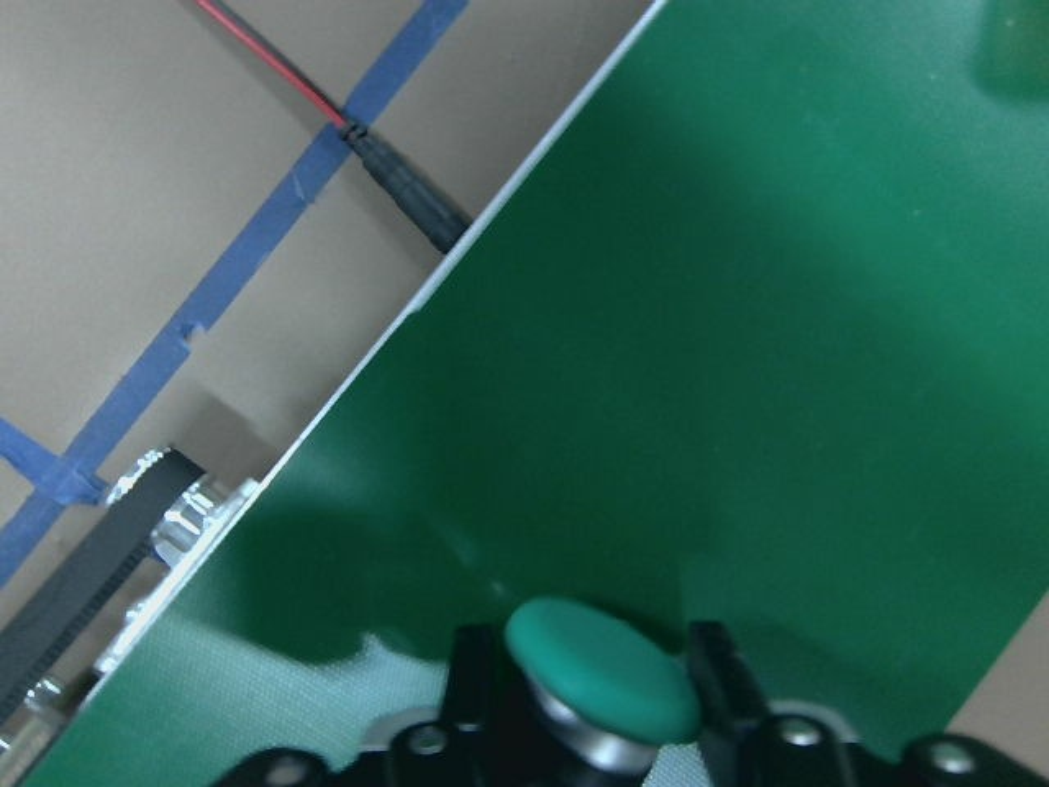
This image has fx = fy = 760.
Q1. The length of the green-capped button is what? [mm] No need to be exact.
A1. Probably 39 millimeters.

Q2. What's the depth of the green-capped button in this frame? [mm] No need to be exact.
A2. Roughly 138 millimeters from the viewpoint.

